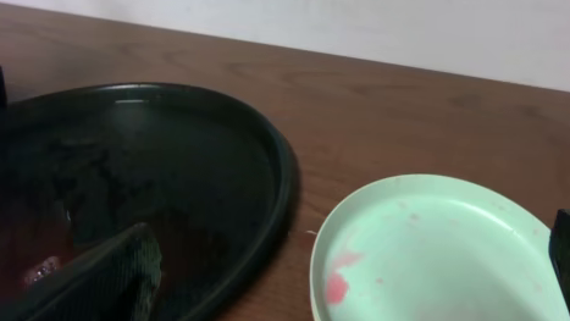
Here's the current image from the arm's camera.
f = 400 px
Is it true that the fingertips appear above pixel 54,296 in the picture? Yes.
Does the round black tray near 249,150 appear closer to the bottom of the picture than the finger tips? No.
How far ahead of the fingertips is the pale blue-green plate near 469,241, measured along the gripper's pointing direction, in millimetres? 163mm.
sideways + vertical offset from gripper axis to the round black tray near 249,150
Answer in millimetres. Left by 98mm and down by 141mm.
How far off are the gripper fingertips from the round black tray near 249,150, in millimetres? 328mm.
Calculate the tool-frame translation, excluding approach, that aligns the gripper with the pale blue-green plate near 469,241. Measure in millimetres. Right by 96mm and down by 151mm.
